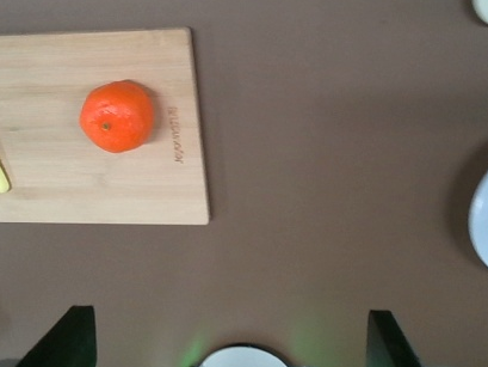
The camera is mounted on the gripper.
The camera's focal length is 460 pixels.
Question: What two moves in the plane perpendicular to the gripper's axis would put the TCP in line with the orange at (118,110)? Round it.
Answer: You'd move 13 cm left and 9 cm up.

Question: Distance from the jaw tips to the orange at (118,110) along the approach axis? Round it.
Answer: 31 cm ahead.

